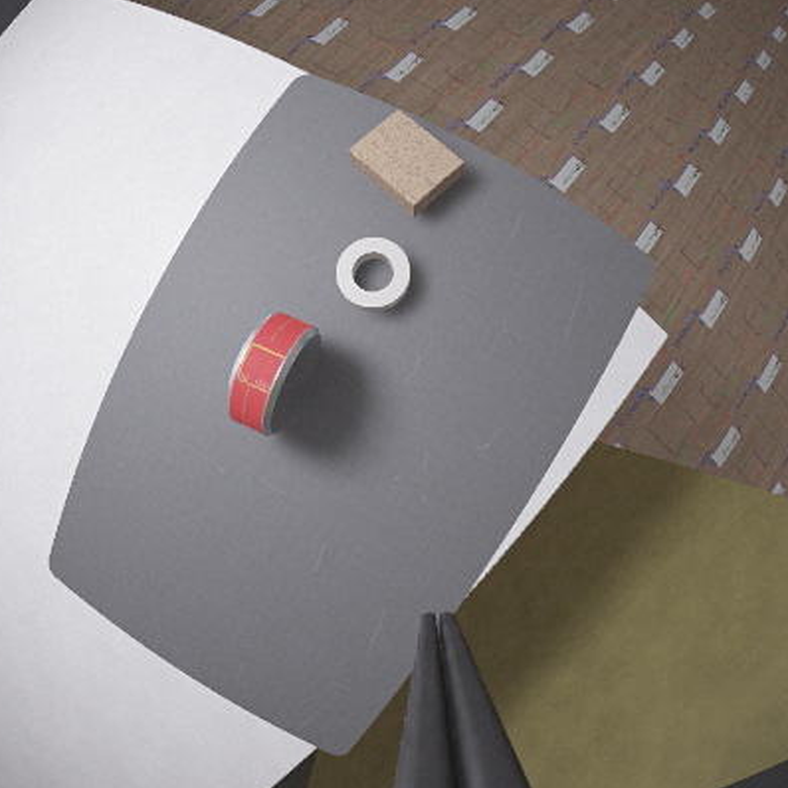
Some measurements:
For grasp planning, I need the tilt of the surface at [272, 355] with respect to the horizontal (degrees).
roughly 19 deg
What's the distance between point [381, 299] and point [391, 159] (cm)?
roughly 11.5 centimeters
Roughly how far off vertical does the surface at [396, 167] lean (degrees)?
roughly 90 deg
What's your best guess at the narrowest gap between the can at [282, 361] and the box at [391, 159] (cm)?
roughly 11.9 centimeters
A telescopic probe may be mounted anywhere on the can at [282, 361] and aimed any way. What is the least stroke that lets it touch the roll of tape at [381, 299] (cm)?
roughly 3.5 centimeters
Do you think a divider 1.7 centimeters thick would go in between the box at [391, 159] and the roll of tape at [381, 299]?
yep
